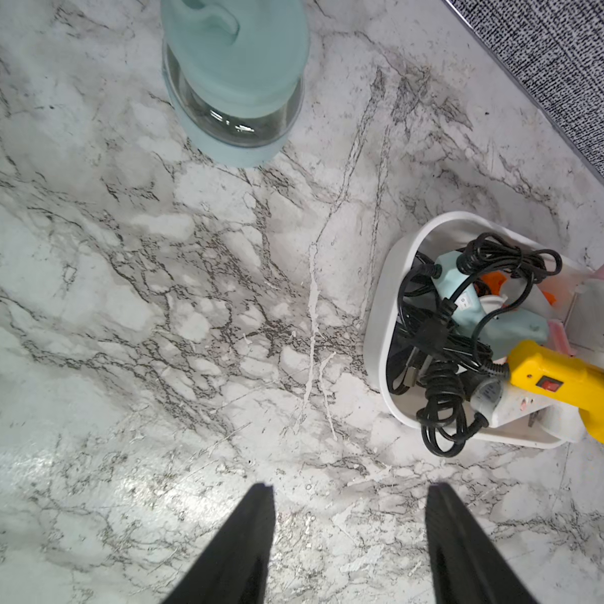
How far must the fingertips go to be at the pale teal lid in cm?
Answer: Approximately 18.0 cm.
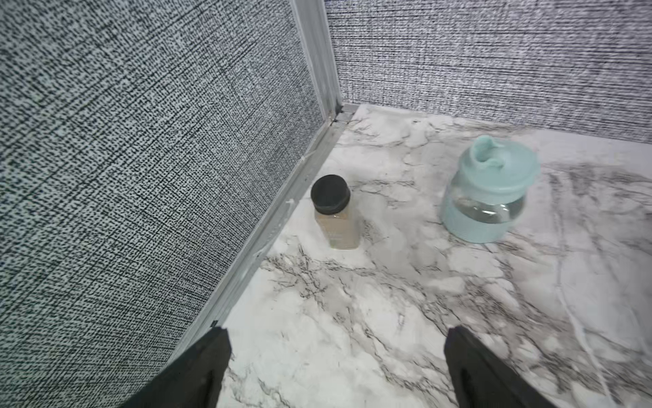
How far must the fingertips go to be at the pale teal lid in cm?
Answer: Approximately 21.8 cm.
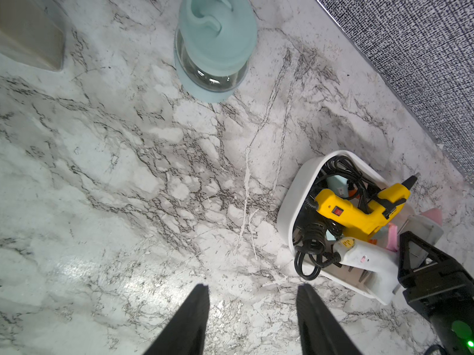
How far must the fingertips go to be at the yellow glue gun in cm?
Answer: Approximately 22.2 cm.
